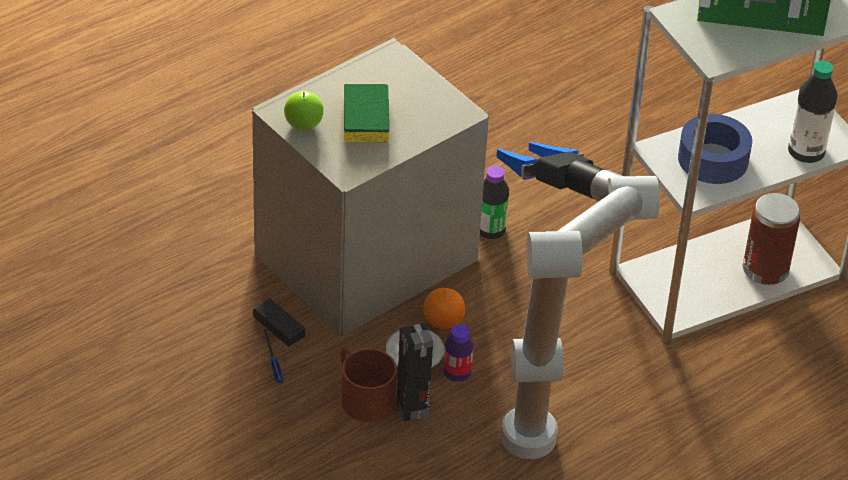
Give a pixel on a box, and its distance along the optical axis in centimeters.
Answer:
(414, 371), 381.5 centimeters

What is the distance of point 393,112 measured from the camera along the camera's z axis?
392.4 cm

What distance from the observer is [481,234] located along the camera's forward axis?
13.776 feet

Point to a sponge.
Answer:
(366, 113)

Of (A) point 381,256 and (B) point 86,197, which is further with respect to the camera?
(B) point 86,197

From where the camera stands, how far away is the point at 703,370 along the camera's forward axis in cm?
399.9

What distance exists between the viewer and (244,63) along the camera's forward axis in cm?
450.0

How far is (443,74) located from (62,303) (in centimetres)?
88.6

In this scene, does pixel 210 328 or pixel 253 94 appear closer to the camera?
pixel 210 328

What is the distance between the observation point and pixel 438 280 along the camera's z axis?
162.01 inches

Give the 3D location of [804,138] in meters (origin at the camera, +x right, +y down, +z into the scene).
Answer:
(0.612, -0.163, 3.893)

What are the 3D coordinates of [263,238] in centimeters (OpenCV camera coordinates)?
(-27.1, -0.3, 409.3)

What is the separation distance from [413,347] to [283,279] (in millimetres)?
408

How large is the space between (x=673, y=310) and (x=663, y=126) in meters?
0.548

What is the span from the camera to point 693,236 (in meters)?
4.221

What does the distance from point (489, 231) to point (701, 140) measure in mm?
584

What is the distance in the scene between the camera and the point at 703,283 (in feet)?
13.522

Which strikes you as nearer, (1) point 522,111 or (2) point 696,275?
(2) point 696,275

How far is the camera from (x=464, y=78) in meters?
4.494
